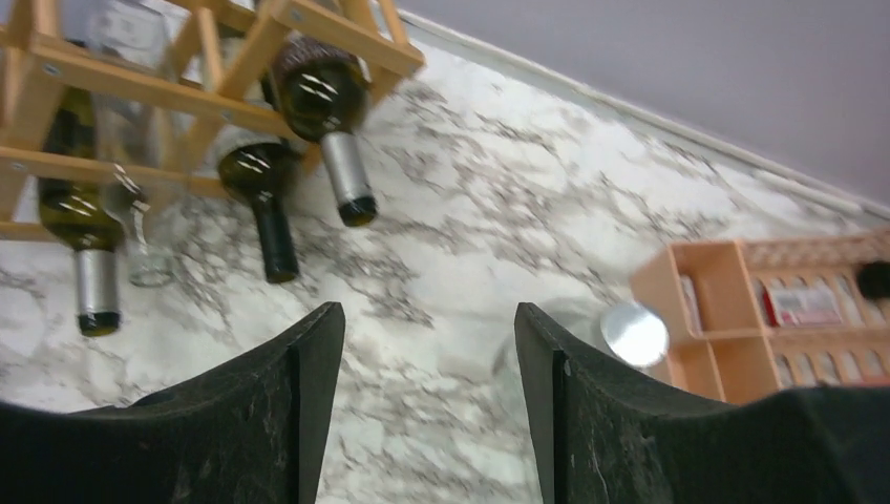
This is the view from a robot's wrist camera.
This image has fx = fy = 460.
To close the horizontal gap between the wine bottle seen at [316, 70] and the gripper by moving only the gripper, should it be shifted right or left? left
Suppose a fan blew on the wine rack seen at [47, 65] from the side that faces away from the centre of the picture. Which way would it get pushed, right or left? right
